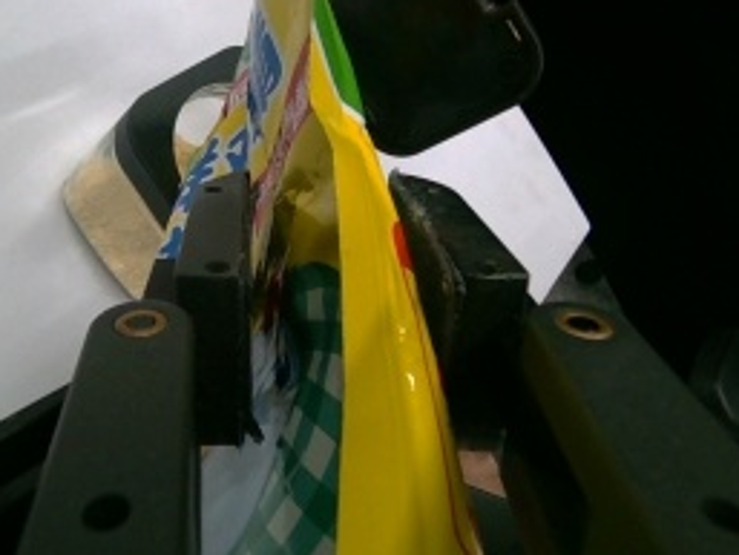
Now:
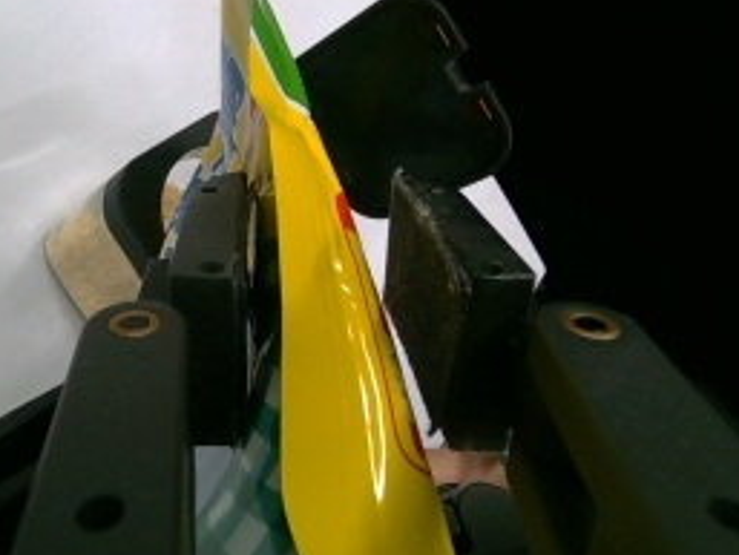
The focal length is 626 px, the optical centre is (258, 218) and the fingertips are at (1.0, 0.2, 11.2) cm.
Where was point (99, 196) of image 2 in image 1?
[111, 142]
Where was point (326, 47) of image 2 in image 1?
out of view
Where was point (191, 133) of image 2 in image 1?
[206, 68]
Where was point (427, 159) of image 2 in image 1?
[452, 89]
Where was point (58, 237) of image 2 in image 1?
[76, 184]
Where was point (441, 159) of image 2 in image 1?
[467, 88]
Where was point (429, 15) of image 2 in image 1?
out of view
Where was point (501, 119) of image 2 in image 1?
[531, 40]
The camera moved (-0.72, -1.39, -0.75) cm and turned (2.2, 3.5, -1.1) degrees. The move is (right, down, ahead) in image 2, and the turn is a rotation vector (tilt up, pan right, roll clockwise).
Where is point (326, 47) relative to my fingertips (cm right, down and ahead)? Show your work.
In image 1: out of view, so can't triangulate
Depth by eye ≈ 23.5 cm
Right of the camera = (x - centre x) × depth / focal length = (326 - 258) × 23.5 / 626 = 2.6 cm
Down from the camera = (y - centre y) × depth / focal length = (47 - 218) × 23.5 / 626 = -6.4 cm
From the fingertips = (right, down, depth) - fingertips = (2.6, -6.4, 23.5) - (1.0, 0.2, 11.2) = (1.6, -6.6, 12.3) cm
Is that point where the fingertips would close? no
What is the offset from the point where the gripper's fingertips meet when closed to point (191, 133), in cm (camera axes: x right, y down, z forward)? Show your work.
In image 1: (206, 68)
Lens distortion: small
Corrected for the turn = (206, 68) rotated by (-2.2, -3.5, 1.1) degrees = (171, 91)
Parallax in y = 91 - 133 = -42 px
Pixels from centre = 91 - 218 = -127 px
Depth = (focal length × move down - pixels from centre × move ahead) / parallax = (626 × (-1.39) - (-127) × (-0.75)) / (-42) = (-870.14 - 95.25) / (-42) = -965.39 / (-42) = 23.0 cm
Right of the camera = (x - centre x) × depth / focal length = (191 - 258) × 23.0 / 626 = -2.5 cm
Down from the camera = (y - centre y) × depth / focal length = (133 - 218) × 23.0 / 626 = -3.1 cm
From the fingertips = (right, down, depth) - fingertips = (-2.5, -3.1, 23.0) - (1.0, 0.2, 11.2) = (-3.5, -3.3, 11.8) cm
Is that point where the fingertips would close? no
